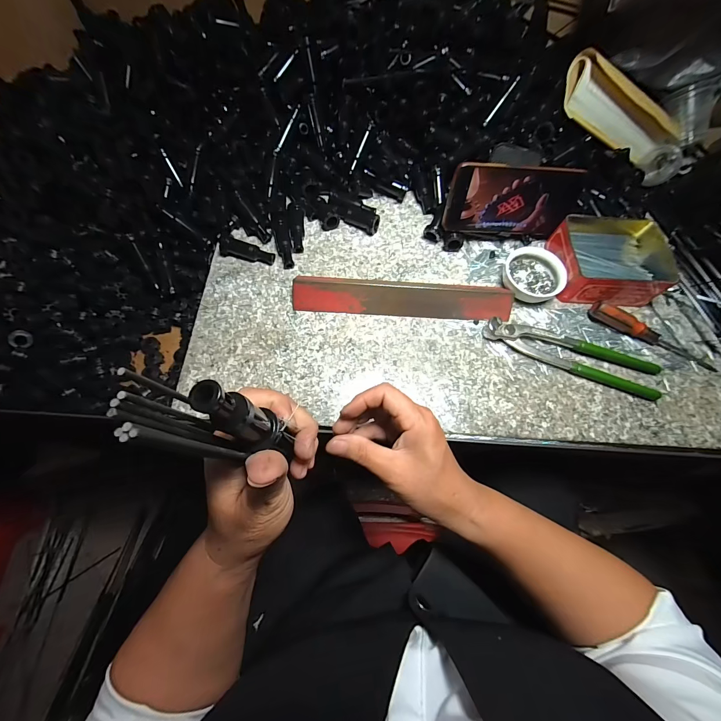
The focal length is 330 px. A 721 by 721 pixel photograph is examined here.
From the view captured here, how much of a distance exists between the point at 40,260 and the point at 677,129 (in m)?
0.89

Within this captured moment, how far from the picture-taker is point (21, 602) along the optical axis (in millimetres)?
931

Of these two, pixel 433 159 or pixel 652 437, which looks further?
pixel 433 159

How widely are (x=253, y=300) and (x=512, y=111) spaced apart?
42.0cm

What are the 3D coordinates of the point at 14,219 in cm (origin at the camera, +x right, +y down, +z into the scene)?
(-37.7, -15.4, 35.8)

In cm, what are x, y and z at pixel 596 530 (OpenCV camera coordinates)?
(55.6, 40.1, 77.4)

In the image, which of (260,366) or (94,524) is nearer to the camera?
(260,366)

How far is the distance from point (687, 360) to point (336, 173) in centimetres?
49.6

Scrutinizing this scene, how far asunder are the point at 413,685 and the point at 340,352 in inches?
10.93

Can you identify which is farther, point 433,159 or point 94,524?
point 94,524

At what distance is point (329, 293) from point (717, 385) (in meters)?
0.47

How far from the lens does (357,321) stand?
392 mm

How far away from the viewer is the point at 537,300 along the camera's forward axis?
40.6cm

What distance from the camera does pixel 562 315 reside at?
41.1cm

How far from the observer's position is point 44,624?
918 millimetres

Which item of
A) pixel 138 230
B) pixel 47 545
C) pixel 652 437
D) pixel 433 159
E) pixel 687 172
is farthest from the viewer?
pixel 47 545

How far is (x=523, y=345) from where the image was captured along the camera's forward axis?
0.38 m

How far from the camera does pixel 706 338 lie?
406mm

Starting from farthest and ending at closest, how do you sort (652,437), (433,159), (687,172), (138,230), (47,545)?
(47,545)
(687,172)
(433,159)
(138,230)
(652,437)

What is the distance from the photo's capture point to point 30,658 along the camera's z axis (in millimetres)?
893

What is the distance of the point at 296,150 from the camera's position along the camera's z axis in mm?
455

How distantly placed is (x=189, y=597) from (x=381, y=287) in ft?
1.07

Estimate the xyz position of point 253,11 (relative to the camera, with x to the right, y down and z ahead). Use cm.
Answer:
(-15.6, -50.8, 47.8)
